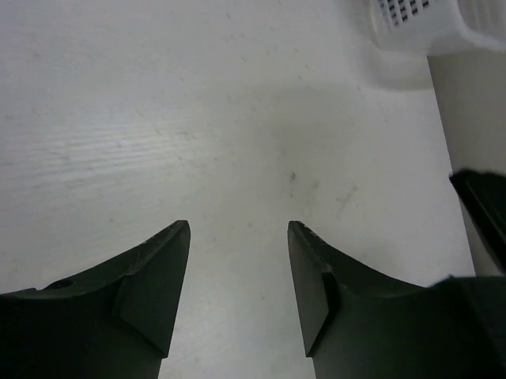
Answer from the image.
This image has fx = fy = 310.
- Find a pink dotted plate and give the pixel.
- I can't tell, because I don't see any pink dotted plate.
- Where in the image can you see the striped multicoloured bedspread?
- I can't see the striped multicoloured bedspread here.
